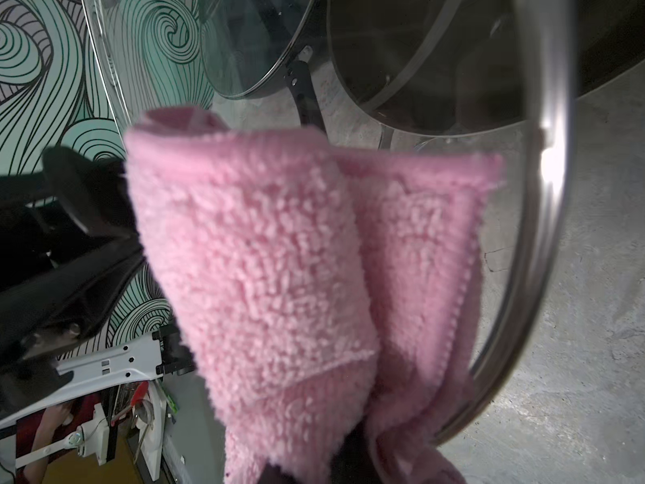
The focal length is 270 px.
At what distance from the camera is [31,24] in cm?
43.4

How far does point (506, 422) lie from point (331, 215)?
328 millimetres

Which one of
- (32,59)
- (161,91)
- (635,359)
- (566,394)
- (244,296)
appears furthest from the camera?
(161,91)

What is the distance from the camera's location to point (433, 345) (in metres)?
0.064

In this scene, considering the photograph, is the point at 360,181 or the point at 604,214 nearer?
the point at 360,181

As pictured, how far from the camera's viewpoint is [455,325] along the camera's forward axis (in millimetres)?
63

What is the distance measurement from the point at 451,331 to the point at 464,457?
1.058 feet

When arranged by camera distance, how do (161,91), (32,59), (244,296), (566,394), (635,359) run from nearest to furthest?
1. (244,296)
2. (635,359)
3. (566,394)
4. (32,59)
5. (161,91)

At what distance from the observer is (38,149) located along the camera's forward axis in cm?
48.1

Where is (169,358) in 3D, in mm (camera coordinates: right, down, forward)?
(-237, 167, 413)

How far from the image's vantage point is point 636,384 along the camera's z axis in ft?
0.729

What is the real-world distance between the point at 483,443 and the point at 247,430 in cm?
32.4

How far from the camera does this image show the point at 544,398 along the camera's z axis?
0.256 m

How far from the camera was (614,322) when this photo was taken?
23.0 centimetres

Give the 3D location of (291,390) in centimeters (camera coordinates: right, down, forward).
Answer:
(-0.7, 3.1, 6.1)

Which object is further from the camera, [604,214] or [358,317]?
[604,214]

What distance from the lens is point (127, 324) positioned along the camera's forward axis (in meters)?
0.678

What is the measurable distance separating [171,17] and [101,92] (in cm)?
21.1

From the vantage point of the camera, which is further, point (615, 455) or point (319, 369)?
point (615, 455)

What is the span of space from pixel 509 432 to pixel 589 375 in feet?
0.284

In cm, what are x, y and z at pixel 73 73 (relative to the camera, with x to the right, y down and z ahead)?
(-46.2, -29.0, 48.5)

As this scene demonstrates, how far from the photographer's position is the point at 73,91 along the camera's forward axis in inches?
19.34

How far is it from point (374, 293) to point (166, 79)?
28.61 inches
